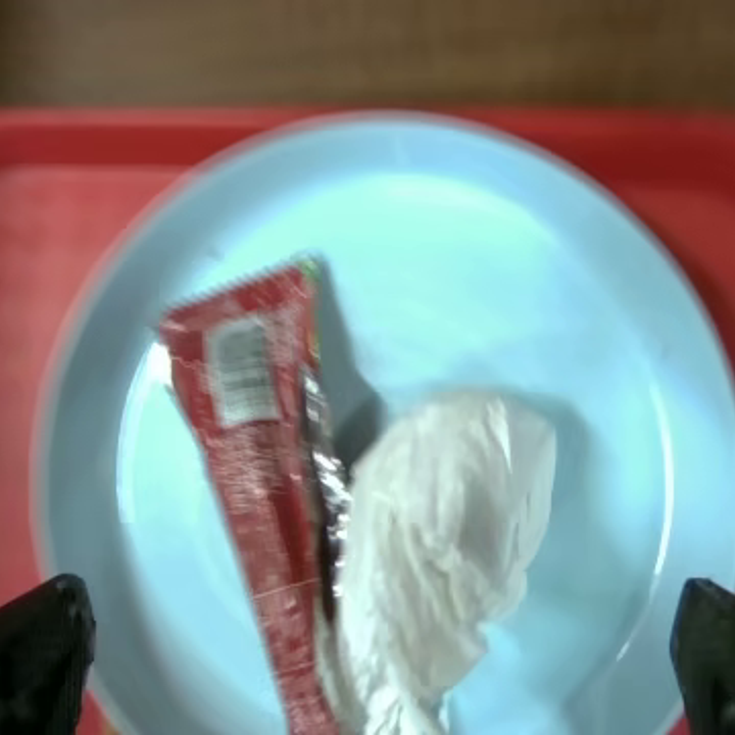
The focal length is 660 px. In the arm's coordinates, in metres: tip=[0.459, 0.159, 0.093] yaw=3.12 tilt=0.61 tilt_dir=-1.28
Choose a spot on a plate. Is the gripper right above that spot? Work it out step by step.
Plate: at (507, 288)
Spot straight below the gripper: (438, 553)
Error right in the picture: about 0.017 m
Error up in the picture: about 0.067 m
Picture right, in the arm's axes = (cos(yaw), sin(yaw)) = (cos(3.12), sin(3.12)) = (-1.000, 0.022)
Picture up, in the arm's axes = (-sin(yaw), cos(yaw)) = (-0.022, -1.000)
Move = error right * picture right + error up * picture up = 0.017 * (-1.000, 0.022) + 0.067 * (-0.022, -1.000) = (-0.018, -0.067) m
New position = tip + move = (0.459, 0.159) + (-0.018, -0.067) = (0.441, 0.092) m
Distance to move = sqrt((-0.018)^2 + (-0.067)^2) = 0.069 m
Lined up (within 0.02 m)? 0.069 >= 0.02, so no
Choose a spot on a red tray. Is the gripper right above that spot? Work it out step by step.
Red tray: at (17, 194)
Spot straight below the gripper: (438, 553)
Error right in the picture: about -0.150 m
Error up in the picture: about 0.112 m
Picture right, in the arm's axes = (cos(yaw), sin(yaw)) = (cos(3.12), sin(3.12)) = (-1.000, 0.022)
Picture up, in the arm's axes = (-sin(yaw), cos(yaw)) = (-0.022, -1.000)
Move = error right * picture right + error up * picture up = -0.150 * (-1.000, 0.022) + 0.112 * (-0.022, -1.000) = (0.148, -0.115) m
New position = tip + move = (0.459, 0.159) + (0.148, -0.115) = (0.607, 0.044) m
Distance to move = sqrt(0.148^2 + (-0.115)^2) = 0.187 m
Lined up (within 0.02 m)? 0.187 >= 0.02, so no
